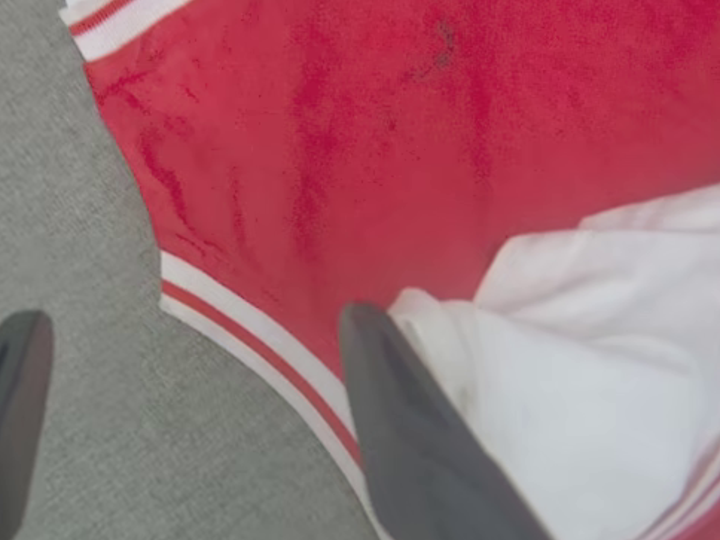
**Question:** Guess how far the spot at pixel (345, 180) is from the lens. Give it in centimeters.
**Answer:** It's roughly 22 centimeters from the lens.

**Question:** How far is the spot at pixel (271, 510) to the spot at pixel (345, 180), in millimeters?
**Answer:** They're about 98 millimeters apart.

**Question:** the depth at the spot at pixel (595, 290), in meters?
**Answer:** The camera is 0.20 meters from the spot at pixel (595, 290).

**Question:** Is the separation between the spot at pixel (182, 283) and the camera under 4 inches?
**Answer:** nope

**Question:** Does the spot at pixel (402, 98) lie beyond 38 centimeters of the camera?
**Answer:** nope

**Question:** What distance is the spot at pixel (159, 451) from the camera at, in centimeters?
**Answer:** Its depth is about 20 centimeters.

